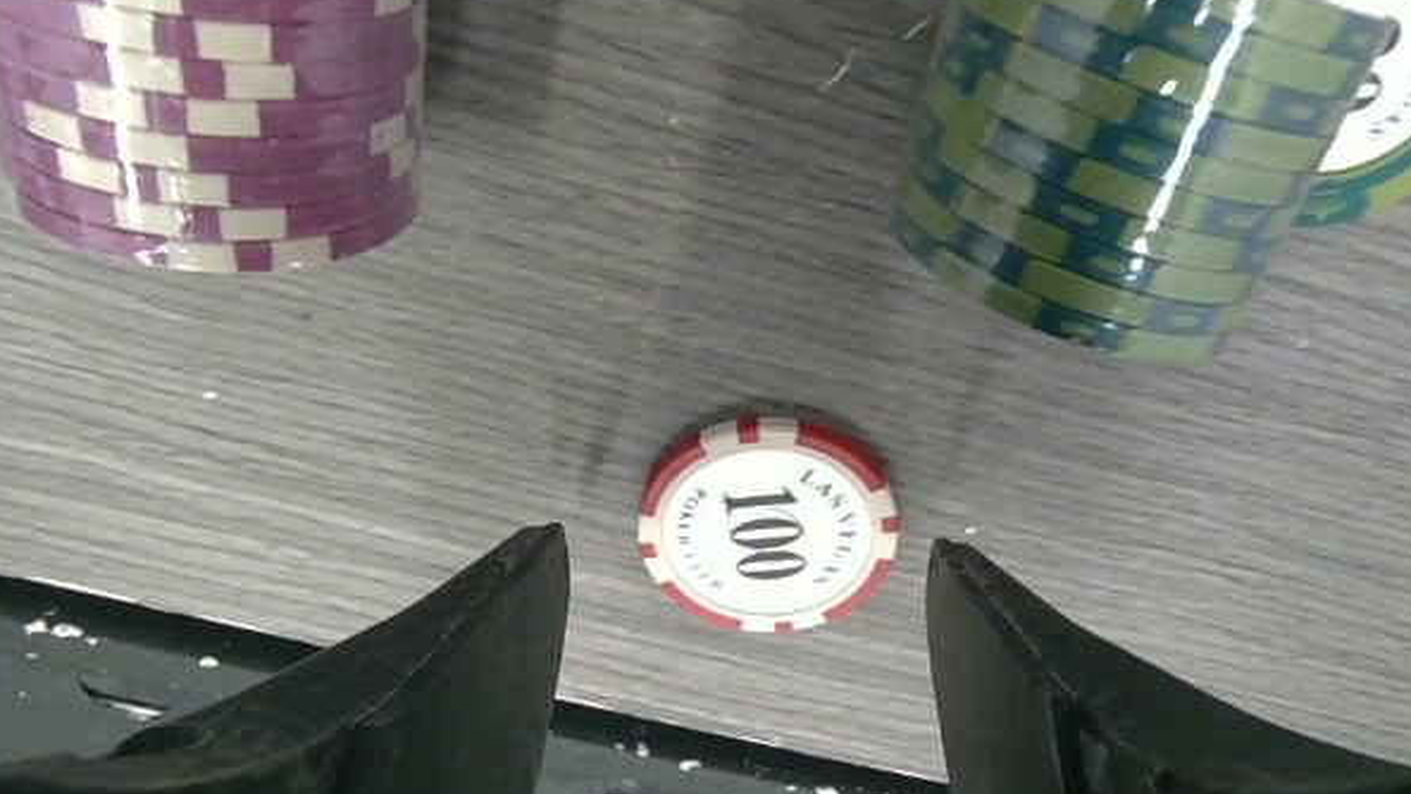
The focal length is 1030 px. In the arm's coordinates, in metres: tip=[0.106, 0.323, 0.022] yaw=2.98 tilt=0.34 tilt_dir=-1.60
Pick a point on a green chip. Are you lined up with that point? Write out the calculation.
Green chip: at (1068, 146)
Where the gripper would land: (744, 529)
Error right in the image ≈ 0.031 m
Error up in the image ≈ 0.068 m
Image right, in the arm's axes = (cos(yaw), sin(yaw)) = (cos(2.98), sin(2.98)) = (-0.987, 0.161)
Image up, in the arm's axes = (-sin(yaw), cos(yaw)) = (-0.161, -0.987)
Move = error right × image right + error up × image up = 0.031 × (-0.987, 0.161) + 0.068 × (-0.161, -0.987) = (-0.042, -0.062) m
Goal = tip + move = (0.106, 0.323) + (-0.042, -0.062) = (0.064, 0.261) m
Distance to move = √((-0.042)² + (-0.062)²) = 0.075 m
Lined up (within 0.02 m)? 0.075 ≥ 0.02, so no
